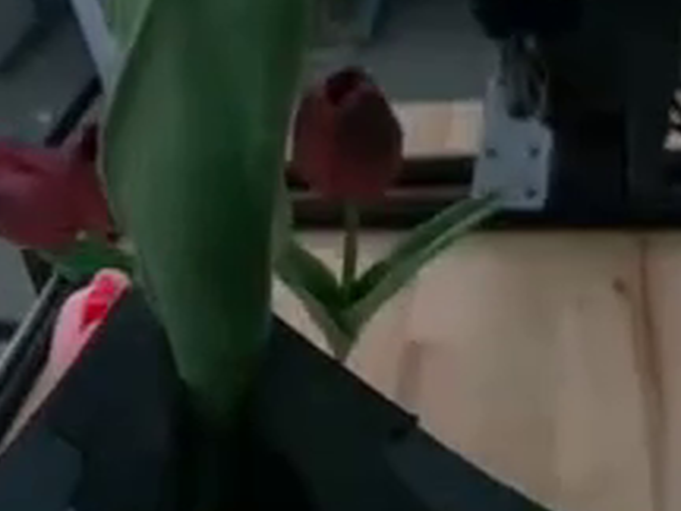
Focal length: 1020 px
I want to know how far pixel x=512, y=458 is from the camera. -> About 61.0 centimeters
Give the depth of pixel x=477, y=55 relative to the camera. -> About 270.3 centimeters
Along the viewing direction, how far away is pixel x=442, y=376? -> About 66.9 centimeters
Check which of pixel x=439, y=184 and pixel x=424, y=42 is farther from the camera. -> Pixel x=424, y=42
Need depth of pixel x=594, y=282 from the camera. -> About 72.1 centimeters
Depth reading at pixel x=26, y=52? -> About 318.2 centimeters
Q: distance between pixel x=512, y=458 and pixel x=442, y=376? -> About 7.6 centimeters
